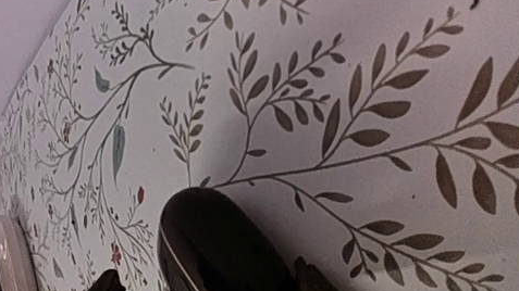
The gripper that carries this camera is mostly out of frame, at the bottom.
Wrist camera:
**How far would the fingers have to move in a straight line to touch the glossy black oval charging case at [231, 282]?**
The Euclidean distance from the gripper fingertips to the glossy black oval charging case at [231, 282] is 11 mm.

